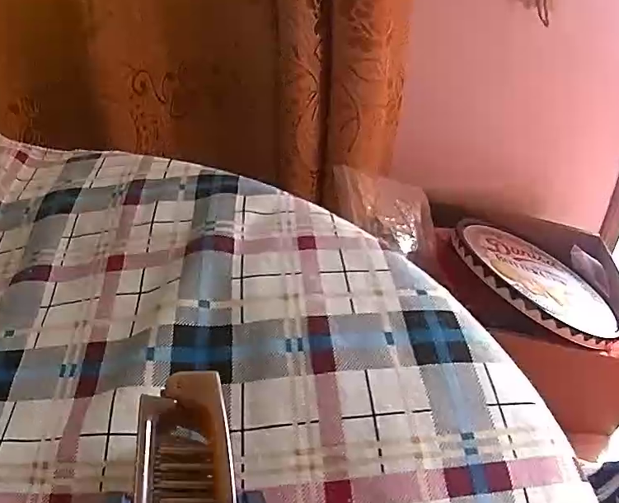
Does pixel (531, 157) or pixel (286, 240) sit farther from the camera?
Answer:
Pixel (531, 157).
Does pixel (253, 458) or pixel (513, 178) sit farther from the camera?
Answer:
Pixel (513, 178).
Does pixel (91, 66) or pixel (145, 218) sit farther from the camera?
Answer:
Pixel (91, 66).
